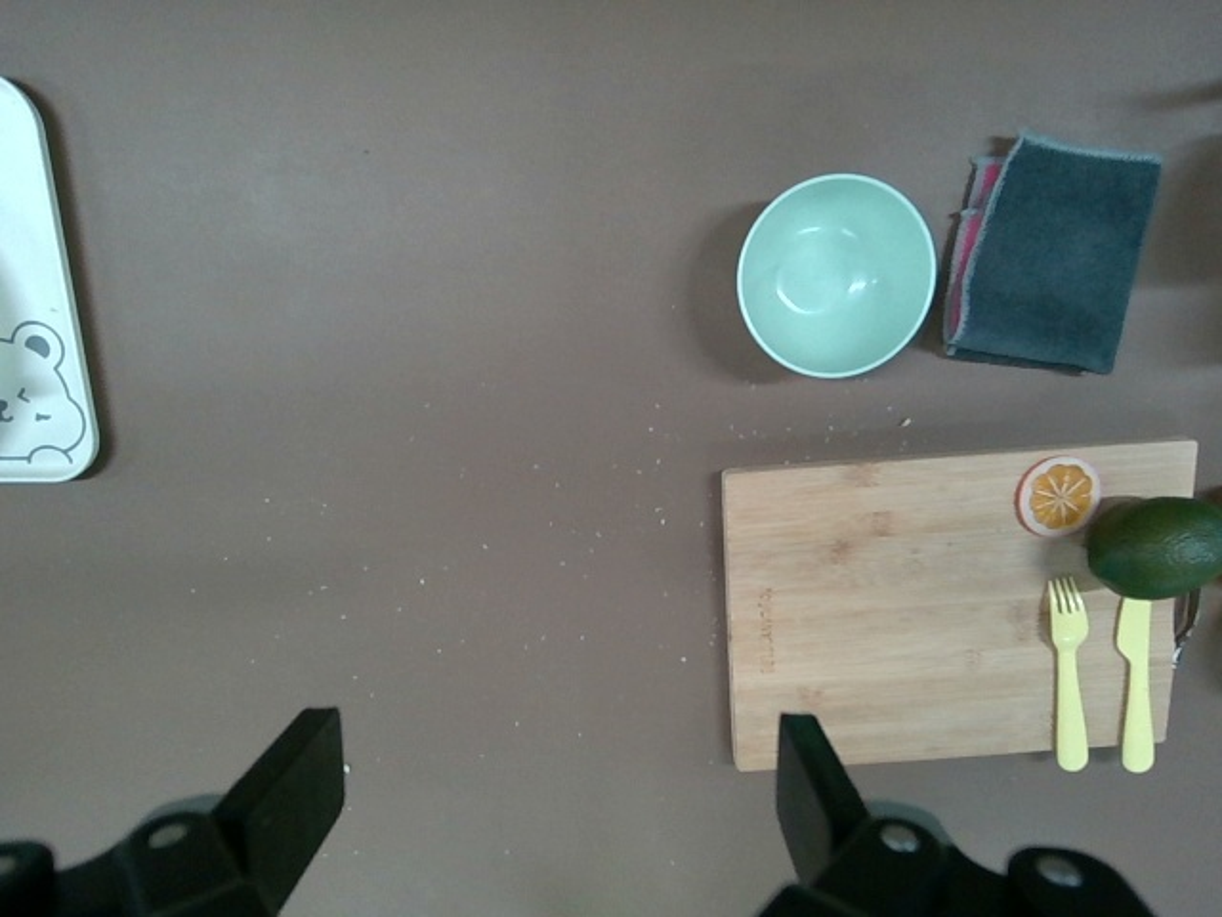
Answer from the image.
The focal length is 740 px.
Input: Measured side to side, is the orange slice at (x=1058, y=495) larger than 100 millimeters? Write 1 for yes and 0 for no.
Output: 0
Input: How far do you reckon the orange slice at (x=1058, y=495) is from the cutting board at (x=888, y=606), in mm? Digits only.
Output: 139
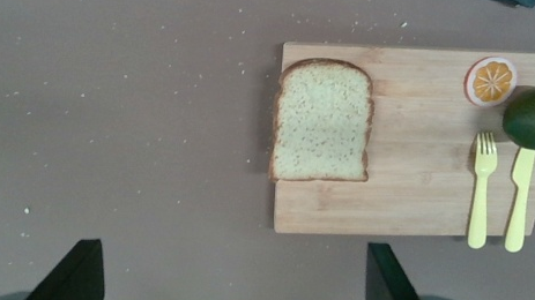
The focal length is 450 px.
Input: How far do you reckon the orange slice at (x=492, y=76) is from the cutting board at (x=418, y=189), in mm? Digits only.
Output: 158
